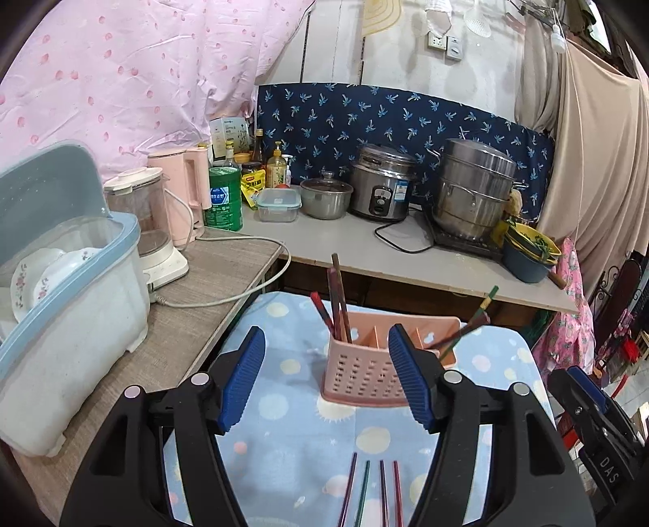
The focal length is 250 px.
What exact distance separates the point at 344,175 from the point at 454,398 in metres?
1.129

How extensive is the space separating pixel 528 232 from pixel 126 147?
129.9 cm

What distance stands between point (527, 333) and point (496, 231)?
453 millimetres

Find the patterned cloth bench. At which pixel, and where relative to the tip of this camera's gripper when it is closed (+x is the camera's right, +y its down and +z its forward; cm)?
(284, 409), offset (-6.2, 18.5, 19.4)

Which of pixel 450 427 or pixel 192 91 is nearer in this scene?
pixel 450 427

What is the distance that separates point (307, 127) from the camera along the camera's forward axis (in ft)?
3.321

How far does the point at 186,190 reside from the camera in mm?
515

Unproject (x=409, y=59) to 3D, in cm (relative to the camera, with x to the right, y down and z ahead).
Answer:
(38.5, -93.9, 81.6)

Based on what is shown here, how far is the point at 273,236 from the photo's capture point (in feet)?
2.343

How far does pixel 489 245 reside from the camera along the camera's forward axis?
74.2 centimetres

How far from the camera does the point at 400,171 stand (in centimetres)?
78.5

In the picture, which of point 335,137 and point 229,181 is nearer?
point 229,181

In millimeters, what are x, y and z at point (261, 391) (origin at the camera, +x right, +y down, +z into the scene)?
(-101, 202, 346)

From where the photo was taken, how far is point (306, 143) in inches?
41.88

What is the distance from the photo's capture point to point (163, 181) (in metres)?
0.418

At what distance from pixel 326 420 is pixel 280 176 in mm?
889

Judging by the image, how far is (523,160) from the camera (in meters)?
0.795

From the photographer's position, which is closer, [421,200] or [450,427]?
[450,427]
